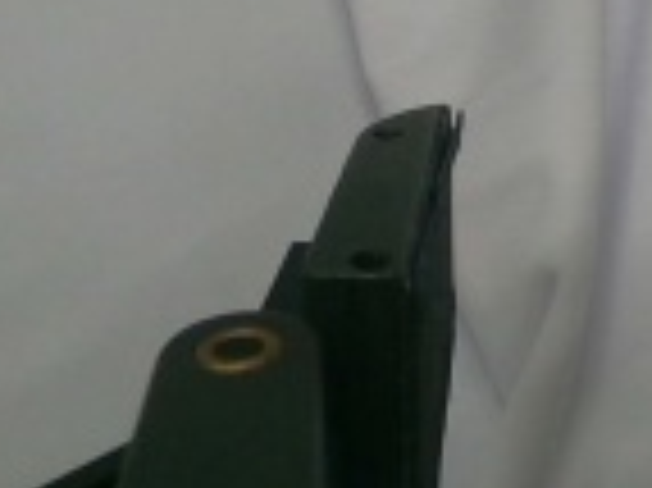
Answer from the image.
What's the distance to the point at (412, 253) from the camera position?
Roughly 0.078 m.
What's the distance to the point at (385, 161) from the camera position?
Roughly 0.093 m.
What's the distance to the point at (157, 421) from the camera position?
Roughly 0.067 m.
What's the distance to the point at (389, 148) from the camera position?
Roughly 0.096 m.
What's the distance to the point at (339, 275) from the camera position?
Roughly 0.075 m.
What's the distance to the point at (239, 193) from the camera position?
Roughly 0.167 m.
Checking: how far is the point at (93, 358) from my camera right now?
0.159 m from the camera.
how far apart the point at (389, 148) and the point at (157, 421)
0.039 m
